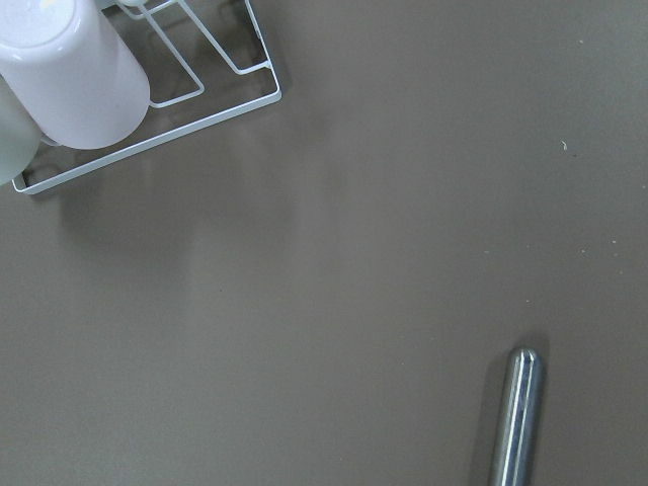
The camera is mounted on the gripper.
1. Compared with the surface at [19, 140], is the surface at [252, 102] closer to the camera? Return JSON.
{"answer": false}
2. What is the true 3D distance from the surface at [569, 444] to the surface at [124, 150], in inches? Return JSON.
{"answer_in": 16.4}
3. The surface at [252, 102] to the surface at [19, 140], how far, in inches? Return JSON.
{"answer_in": 6.4}
4. From the surface at [431, 63], how far is the surface at [246, 310], in inches? Return JSON.
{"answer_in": 9.8}
5. is the surface at [615, 394] further away than 30 in from cam
Return JSON.
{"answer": false}
